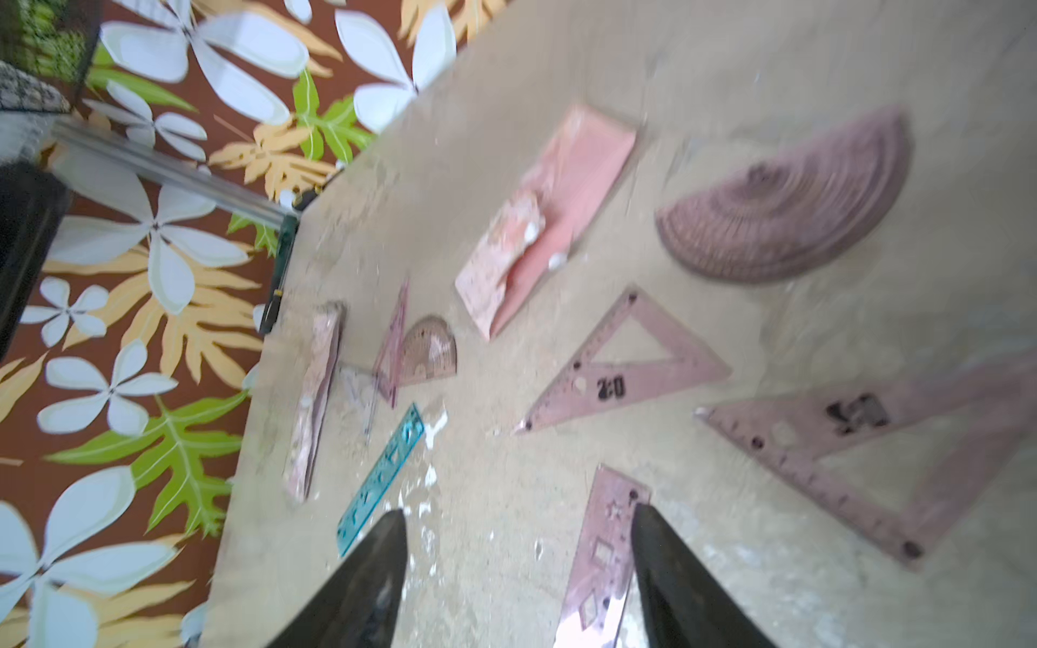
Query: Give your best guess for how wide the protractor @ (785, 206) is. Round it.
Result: 5 cm
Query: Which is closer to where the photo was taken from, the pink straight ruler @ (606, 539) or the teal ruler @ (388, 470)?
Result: That's the pink straight ruler.
